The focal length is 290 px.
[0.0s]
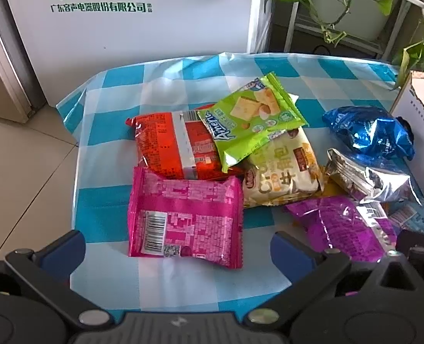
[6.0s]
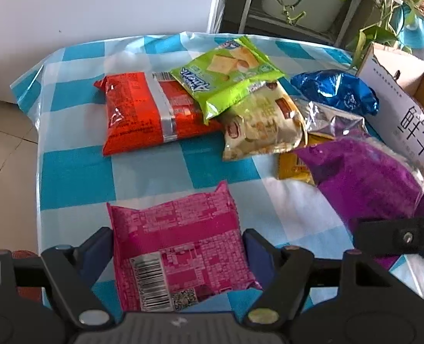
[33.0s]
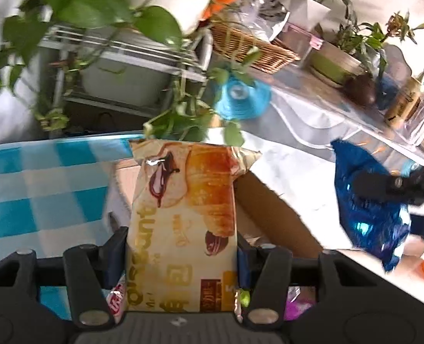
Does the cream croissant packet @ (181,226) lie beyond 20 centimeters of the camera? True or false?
false
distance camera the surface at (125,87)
60 centimeters
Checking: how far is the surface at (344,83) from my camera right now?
73 centimeters
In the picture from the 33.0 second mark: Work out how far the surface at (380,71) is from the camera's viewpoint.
72 centimeters
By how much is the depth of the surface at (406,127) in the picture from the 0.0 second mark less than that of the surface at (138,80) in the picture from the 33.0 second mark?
32 centimeters
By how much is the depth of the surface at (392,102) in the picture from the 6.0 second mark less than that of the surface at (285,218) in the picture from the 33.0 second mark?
8 centimeters
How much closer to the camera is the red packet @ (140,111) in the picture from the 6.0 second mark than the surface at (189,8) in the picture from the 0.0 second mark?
16 centimeters
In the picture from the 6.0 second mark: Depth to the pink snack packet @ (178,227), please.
14 centimeters
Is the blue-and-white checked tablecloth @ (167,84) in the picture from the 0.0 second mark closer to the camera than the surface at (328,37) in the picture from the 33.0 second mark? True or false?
true
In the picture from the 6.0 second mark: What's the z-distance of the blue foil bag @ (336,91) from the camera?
26 centimeters
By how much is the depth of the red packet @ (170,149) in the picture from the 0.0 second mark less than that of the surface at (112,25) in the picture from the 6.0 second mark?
16 centimeters
